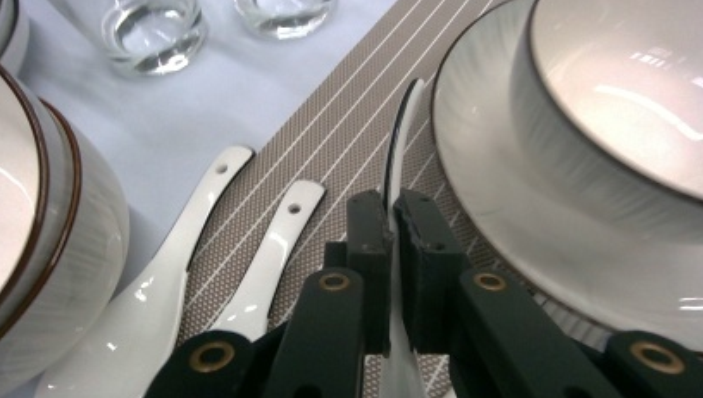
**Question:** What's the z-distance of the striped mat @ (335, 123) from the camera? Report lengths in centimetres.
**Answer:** 20.1

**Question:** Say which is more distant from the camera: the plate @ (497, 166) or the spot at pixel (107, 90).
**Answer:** spot at pixel (107, 90)

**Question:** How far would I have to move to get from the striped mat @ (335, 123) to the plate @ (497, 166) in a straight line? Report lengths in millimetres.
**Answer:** 86

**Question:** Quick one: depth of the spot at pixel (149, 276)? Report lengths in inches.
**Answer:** 6.3

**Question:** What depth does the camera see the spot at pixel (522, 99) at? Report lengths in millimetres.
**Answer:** 126

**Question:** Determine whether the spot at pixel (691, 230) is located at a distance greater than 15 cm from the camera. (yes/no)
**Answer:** no

